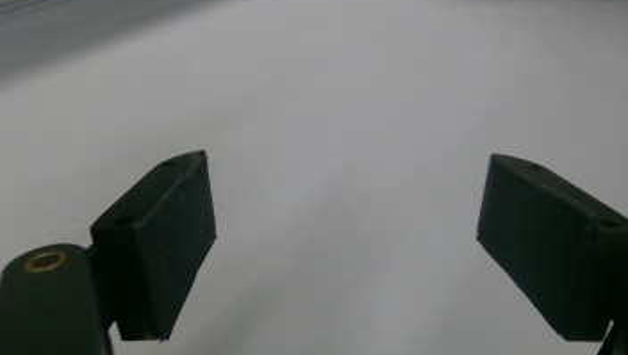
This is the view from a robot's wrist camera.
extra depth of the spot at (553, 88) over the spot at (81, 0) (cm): 3
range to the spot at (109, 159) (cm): 17
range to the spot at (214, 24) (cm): 22
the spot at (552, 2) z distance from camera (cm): 31
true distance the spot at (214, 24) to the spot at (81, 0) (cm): 7
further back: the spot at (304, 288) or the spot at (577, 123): spot at (577, 123)
